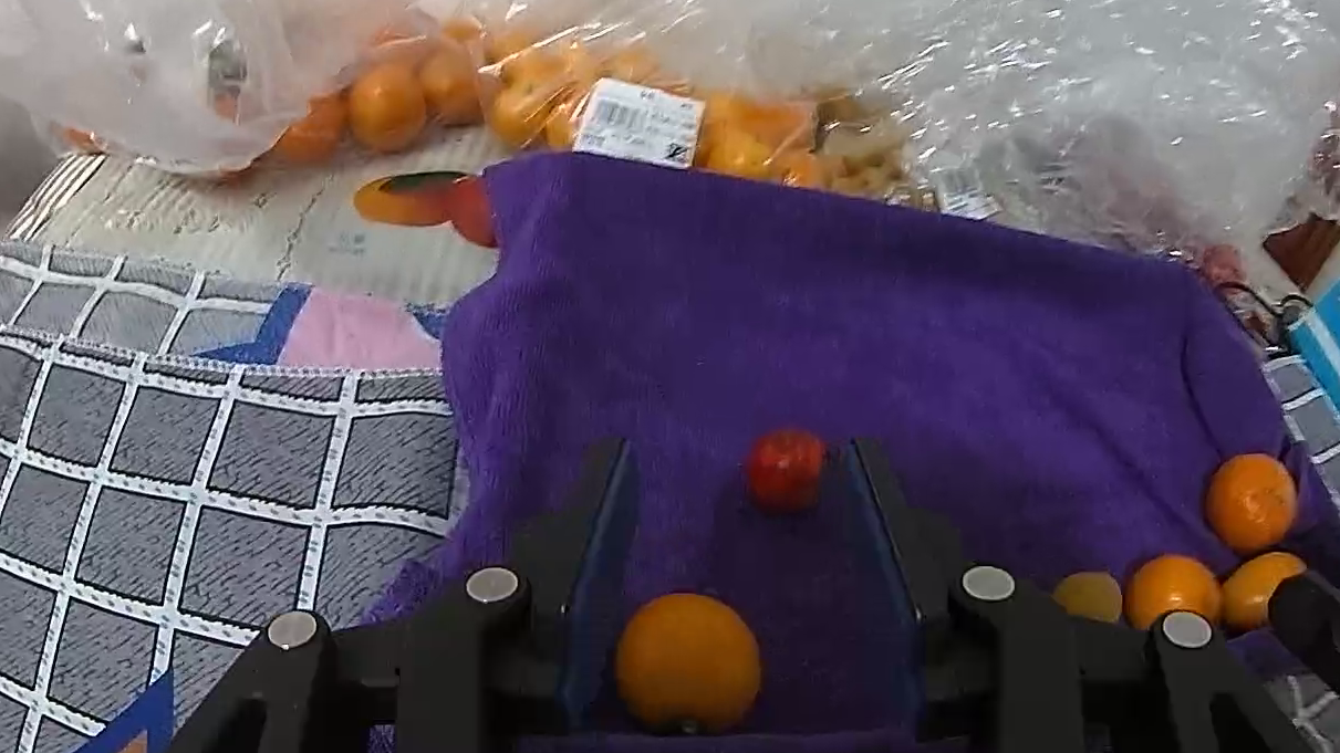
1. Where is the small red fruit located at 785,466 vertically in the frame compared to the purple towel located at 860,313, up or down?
down
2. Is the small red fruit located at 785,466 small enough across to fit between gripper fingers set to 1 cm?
no
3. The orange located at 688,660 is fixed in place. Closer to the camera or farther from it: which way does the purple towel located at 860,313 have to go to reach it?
closer
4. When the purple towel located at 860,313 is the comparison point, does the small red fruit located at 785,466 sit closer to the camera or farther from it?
closer
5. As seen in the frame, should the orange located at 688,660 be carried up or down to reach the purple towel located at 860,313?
up
